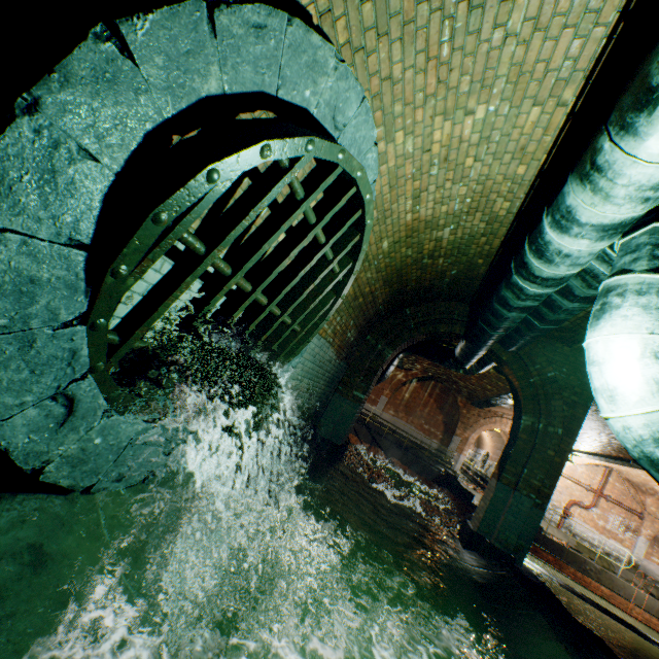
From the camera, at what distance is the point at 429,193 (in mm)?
4004

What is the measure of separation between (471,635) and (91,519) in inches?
160

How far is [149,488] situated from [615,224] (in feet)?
13.6

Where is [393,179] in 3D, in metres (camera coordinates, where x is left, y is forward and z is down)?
(-0.71, 3.62, -1.65)

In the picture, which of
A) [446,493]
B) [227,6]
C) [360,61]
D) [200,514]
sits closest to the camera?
[227,6]

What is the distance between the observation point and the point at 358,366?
7.84 m

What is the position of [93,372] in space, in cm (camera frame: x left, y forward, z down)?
(129, 180, 23)

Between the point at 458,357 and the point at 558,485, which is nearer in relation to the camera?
the point at 458,357

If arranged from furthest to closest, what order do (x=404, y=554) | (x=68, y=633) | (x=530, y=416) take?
(x=530, y=416)
(x=404, y=554)
(x=68, y=633)

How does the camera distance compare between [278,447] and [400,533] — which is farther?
[400,533]

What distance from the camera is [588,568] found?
1575 cm

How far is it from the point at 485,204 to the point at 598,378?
2695mm

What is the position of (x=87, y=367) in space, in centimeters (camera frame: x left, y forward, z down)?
(125, 170, 19)

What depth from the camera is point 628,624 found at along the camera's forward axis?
719 centimetres

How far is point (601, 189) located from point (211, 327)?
2954mm

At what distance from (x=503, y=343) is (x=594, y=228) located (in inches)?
194

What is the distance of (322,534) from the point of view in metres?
4.36

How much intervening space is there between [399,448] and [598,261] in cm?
1732

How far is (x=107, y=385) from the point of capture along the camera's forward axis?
196cm

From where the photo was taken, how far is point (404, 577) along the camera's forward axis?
4445mm

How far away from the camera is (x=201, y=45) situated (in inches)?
57.3

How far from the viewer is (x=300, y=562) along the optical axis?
3.49 metres

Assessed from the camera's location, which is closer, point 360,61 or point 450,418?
point 360,61
